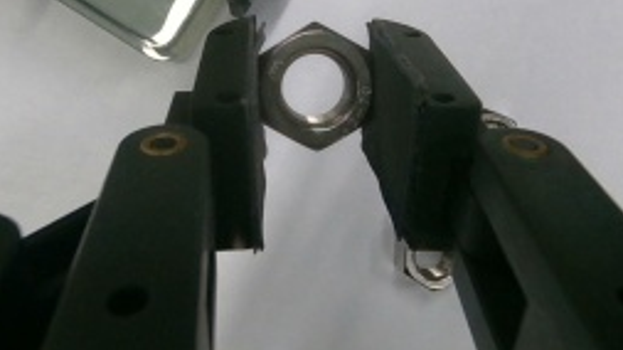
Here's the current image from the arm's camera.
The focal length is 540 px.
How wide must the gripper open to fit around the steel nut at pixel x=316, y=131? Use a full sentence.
Edge to edge, the steel nut at pixel x=316, y=131 spans 2.2 cm.
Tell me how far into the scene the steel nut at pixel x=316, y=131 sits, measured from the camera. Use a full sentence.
Looking through the camera, the steel nut at pixel x=316, y=131 is about 9.9 cm away.
